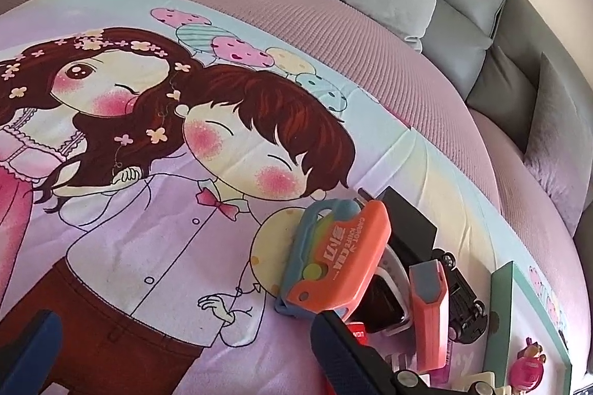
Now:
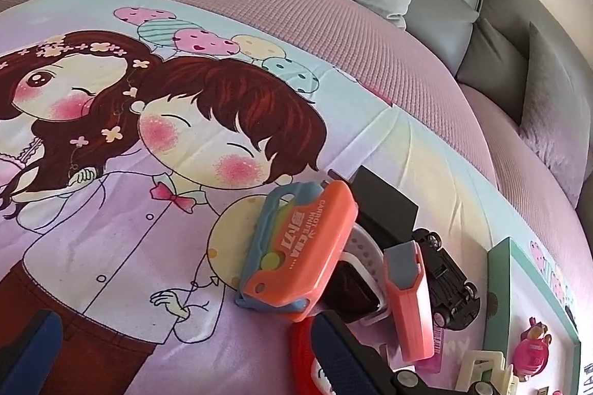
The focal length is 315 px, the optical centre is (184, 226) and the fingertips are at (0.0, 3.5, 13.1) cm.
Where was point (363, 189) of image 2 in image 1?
[391, 208]
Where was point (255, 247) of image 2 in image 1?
[296, 258]
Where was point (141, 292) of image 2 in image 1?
[188, 296]
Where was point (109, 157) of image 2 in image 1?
[154, 158]
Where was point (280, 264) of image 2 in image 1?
[323, 275]
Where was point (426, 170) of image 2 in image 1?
[440, 193]
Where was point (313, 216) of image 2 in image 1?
[353, 232]
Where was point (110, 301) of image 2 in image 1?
[158, 303]
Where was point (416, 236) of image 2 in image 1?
[435, 255]
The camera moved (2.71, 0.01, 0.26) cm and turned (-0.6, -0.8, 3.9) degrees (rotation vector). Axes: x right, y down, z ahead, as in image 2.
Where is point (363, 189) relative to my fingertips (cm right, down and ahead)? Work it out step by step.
Match in image 1: (391, 208)
Lens distortion: too large to triangulate
Estimated depth ≈ 16.8 cm
Right of the camera ≈ 10.9 cm
Down from the camera ≈ -2.3 cm
Offset = (right, down, depth) - fingertips = (10.9, -2.3, 16.8) - (0.0, 3.5, 13.1) = (10.9, -5.8, 3.7) cm
Would closing now pinch that exact spot? no
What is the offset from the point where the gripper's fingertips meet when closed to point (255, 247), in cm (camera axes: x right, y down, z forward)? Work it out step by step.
Match in image 1: (296, 258)
Lens distortion: too large to triangulate
Estimated depth ≈ 15.7 cm
Right of the camera = (x - centre x) * depth / focal length = (255 - 184) * 15.7 / 315 = 3.5 cm
Down from the camera = (y - centre y) * depth / focal length = (247 - 226) * 15.7 / 315 = 1.0 cm
Offset = (right, down, depth) - fingertips = (3.5, 1.0, 15.7) - (0.0, 3.5, 13.1) = (3.5, -2.5, 2.6) cm
Would closing now pinch that exact spot? no
